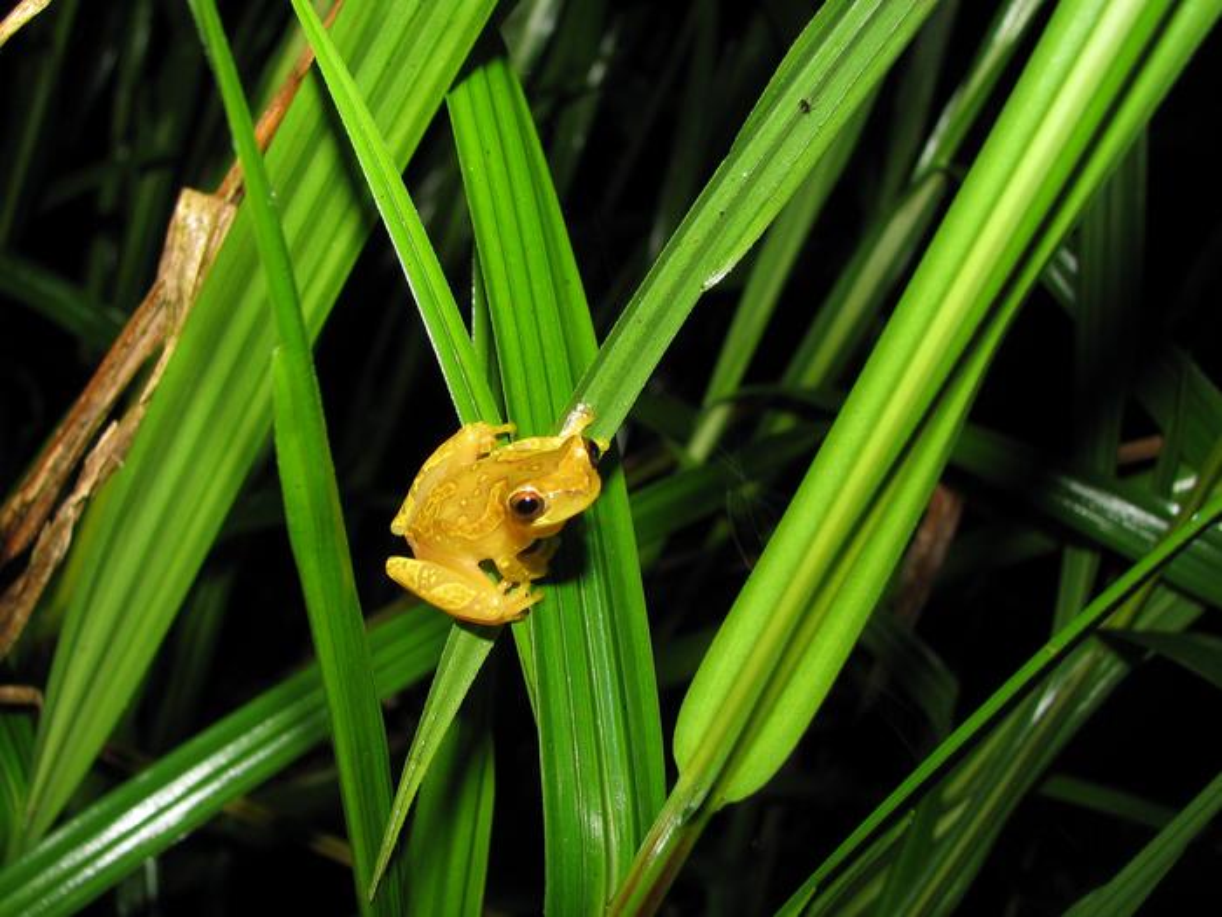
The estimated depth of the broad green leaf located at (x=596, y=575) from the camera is one hundred sixty-one millimetres.
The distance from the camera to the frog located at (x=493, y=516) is one hundred seventy-five millimetres.
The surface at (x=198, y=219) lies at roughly one hundred seventy-nine millimetres from the camera.
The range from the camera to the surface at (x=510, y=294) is one hundred fifty-eight millimetres.
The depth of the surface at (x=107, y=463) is one hundred ninety-two millimetres.
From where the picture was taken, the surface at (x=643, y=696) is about one hundred sixty-two millimetres away.
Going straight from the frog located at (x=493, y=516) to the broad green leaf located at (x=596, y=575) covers nineteen millimetres.
